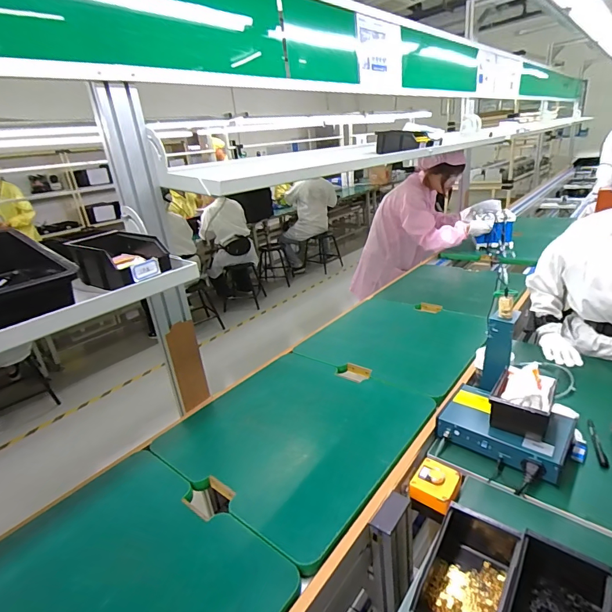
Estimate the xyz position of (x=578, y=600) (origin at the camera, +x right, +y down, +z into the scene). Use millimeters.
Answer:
(376, 406, 532)

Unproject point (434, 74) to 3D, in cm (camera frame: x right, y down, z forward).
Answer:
(68.2, -123.0, 204.5)

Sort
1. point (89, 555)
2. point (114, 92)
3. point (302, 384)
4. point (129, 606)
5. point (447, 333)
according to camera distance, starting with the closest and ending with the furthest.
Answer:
1. point (129, 606)
2. point (89, 555)
3. point (114, 92)
4. point (302, 384)
5. point (447, 333)

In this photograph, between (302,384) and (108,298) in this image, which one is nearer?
(108,298)

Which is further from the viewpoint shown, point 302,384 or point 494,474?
point 302,384

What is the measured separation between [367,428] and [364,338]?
442mm

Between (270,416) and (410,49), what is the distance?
7.431ft

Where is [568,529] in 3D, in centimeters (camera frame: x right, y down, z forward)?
(43.3, 36.9, 63.6)

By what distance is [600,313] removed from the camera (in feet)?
3.246

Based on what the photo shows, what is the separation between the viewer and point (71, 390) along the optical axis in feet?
7.460

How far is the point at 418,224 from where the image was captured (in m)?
1.917

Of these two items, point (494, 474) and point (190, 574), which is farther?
point (494, 474)

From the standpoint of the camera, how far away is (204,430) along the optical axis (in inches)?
35.96

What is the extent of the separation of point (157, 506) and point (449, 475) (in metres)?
0.543

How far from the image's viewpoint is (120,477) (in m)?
0.770

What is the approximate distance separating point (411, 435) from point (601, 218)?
74.5 centimetres

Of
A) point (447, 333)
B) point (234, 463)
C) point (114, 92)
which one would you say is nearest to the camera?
point (114, 92)

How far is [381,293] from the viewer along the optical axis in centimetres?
159.0

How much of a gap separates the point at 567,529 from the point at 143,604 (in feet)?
2.227

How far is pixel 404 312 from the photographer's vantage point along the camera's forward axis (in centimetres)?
137.0

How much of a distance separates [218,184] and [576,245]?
956 mm

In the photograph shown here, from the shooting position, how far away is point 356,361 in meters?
1.144

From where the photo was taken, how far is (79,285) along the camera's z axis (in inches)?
26.42
